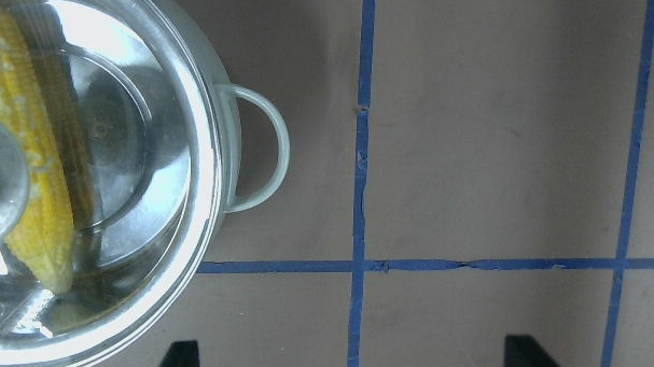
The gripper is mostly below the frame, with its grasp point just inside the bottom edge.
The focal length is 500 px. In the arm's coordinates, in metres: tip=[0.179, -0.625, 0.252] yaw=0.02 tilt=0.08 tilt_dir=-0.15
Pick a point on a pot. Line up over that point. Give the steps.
Pot: at (135, 93)
Where the gripper would land: (302, 208)
Gap right in the picture ≈ -0.114 m
Gap up in the picture ≈ 0.092 m
Picture right, in the arm's axes = (cos(yaw), sin(yaw)) = (cos(0.02), sin(0.02)) = (1.000, 0.020)
Picture up, in the arm's axes = (-sin(yaw), cos(yaw)) = (-0.020, 1.000)
Move = gap right × picture right + gap up × picture up = -0.114 × (1.000, 0.020) + 0.092 × (-0.020, 1.000) = (-0.116, 0.090) m
New position = tip + move = (0.179, -0.625) + (-0.116, 0.090) = (0.063, -0.535) m
Distance to move = √((-0.116)² + 0.090²) = 0.147 m
Lined up already (within 0.02 m)? 0.147 ≥ 0.02, so no
